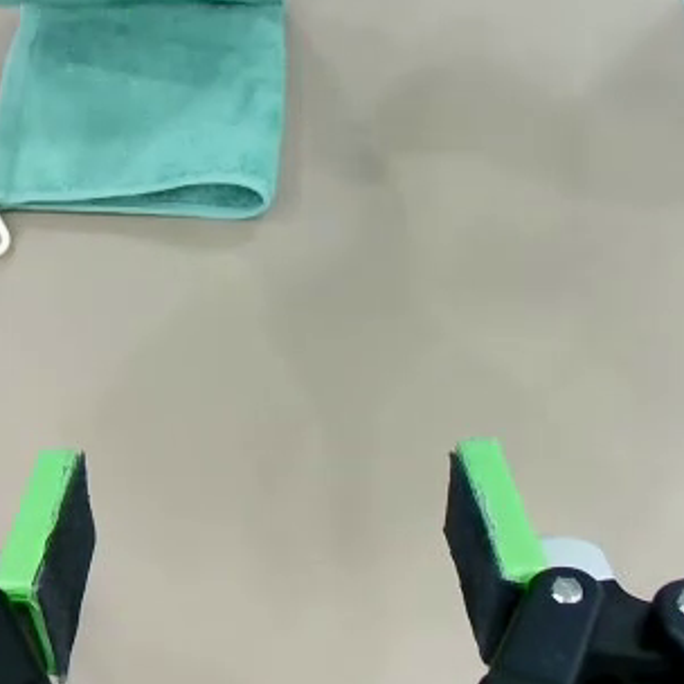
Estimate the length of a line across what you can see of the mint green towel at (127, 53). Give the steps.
Actual span ≈ 17.9 cm
Endpoints: (5, 73), (281, 30)
Span in pixels = sqrt((281 - 5)^2 + (73 - 30)^2) = 279 px
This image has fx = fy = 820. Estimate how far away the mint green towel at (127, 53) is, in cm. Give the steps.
Depth = focal length * actual span / span in pixels = 820 * 17.9 / 279 = 52.6 cm
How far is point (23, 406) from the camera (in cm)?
37.5
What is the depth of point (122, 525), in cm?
34.8
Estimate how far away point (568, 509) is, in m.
0.36
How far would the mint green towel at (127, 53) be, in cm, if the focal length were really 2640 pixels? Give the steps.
Depth = focal length * actual span / span in pixels = 2640 * 17.9 / 279 = 169.4 cm
